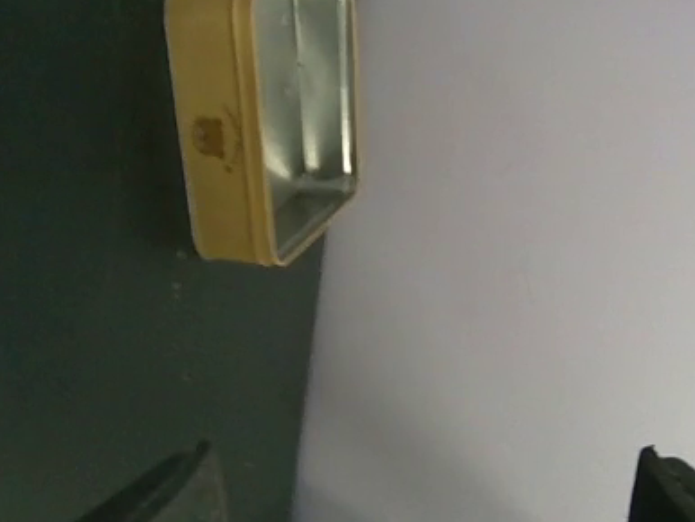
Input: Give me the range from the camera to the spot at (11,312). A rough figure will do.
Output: 34 centimeters
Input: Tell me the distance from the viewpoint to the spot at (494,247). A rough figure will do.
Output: 72 centimeters
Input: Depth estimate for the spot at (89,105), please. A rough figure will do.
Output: 38 centimeters
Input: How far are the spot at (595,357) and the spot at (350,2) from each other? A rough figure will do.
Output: 40 centimeters
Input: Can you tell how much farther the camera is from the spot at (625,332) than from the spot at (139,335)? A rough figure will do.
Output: 23 centimeters
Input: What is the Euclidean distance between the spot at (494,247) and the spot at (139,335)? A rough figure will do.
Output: 40 centimeters
